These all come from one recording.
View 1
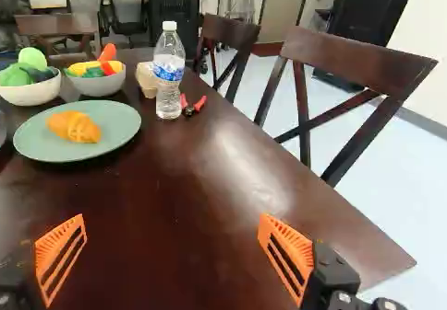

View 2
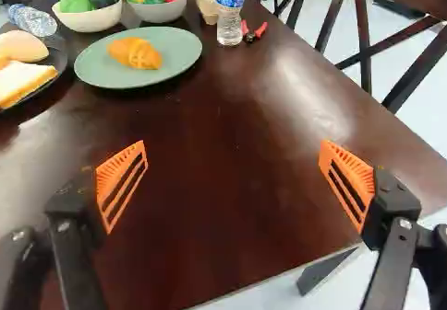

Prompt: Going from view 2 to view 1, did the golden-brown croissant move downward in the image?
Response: yes

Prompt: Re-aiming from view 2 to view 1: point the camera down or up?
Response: up

